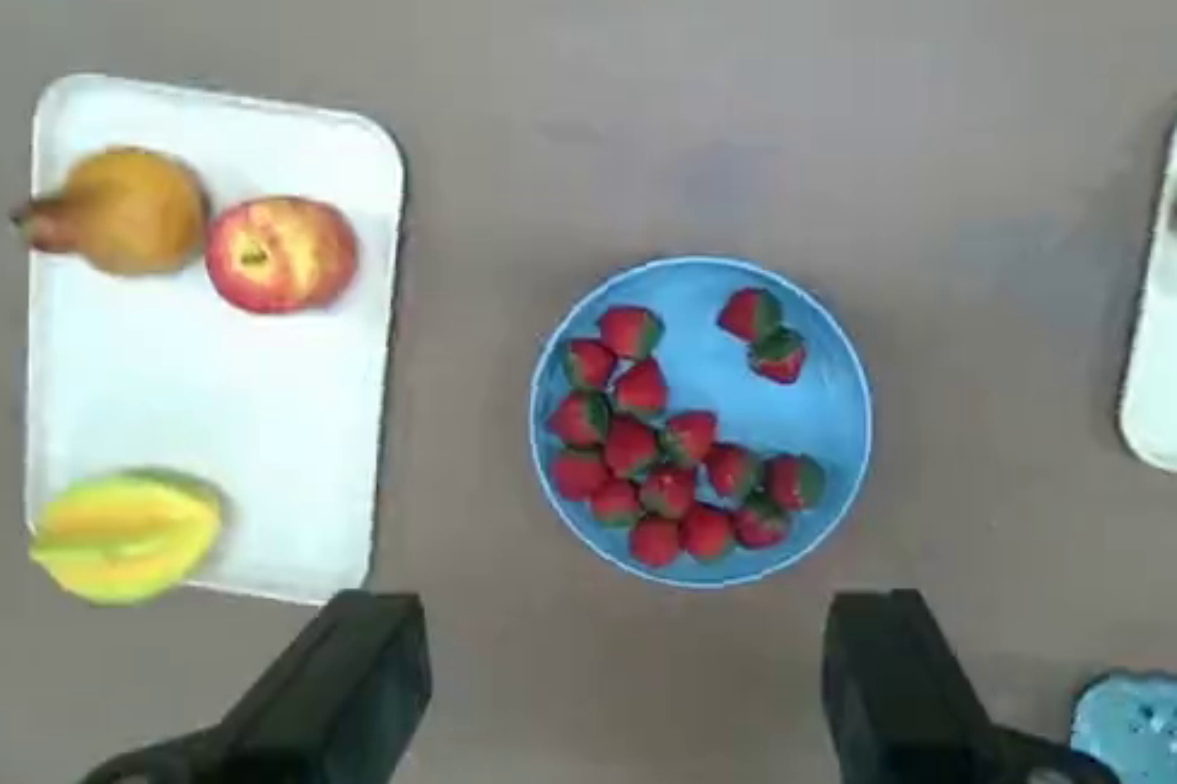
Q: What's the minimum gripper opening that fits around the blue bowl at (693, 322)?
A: 20 cm
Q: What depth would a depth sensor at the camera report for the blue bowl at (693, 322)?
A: 55 cm
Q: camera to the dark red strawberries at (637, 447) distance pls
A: 54 cm
